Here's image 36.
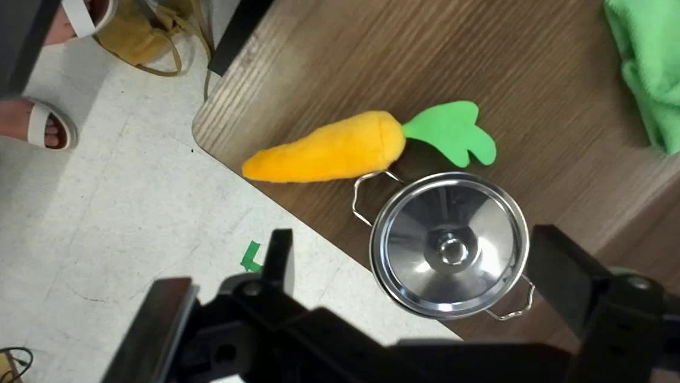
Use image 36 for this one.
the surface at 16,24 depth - 22.9 cm.
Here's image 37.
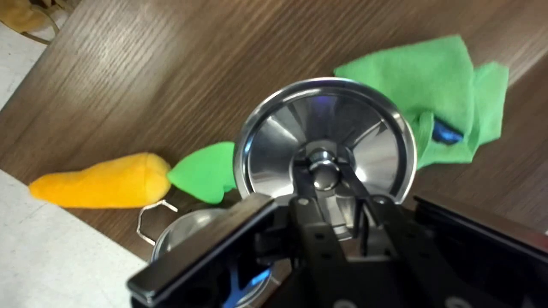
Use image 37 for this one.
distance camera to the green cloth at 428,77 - 24.0 cm.
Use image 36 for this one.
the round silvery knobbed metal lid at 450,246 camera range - 28.3 cm.
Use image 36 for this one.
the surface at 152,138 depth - 101.8 cm.
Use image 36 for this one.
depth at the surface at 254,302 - 10.8 cm.
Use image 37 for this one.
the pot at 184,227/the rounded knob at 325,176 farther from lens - The pot.
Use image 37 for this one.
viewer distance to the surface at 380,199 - 12.7 cm.
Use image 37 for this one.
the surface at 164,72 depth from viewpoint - 24.0 cm.
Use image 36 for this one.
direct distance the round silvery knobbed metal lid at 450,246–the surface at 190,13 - 84.9 cm.
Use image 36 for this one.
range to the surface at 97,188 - 105.2 cm.
